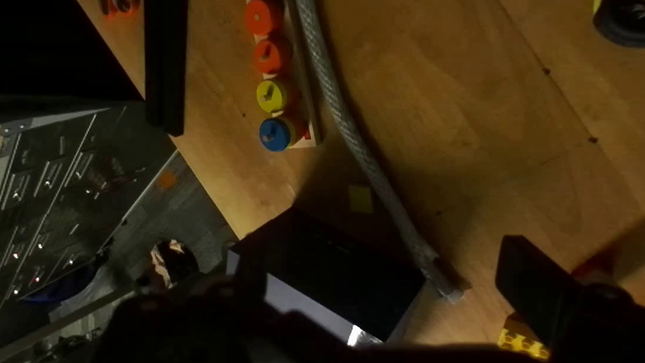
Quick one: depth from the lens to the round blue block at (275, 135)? around 0.474 m
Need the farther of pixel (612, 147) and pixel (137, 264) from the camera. pixel (137, 264)
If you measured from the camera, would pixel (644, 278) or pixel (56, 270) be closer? pixel (644, 278)
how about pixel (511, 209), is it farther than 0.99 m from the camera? no
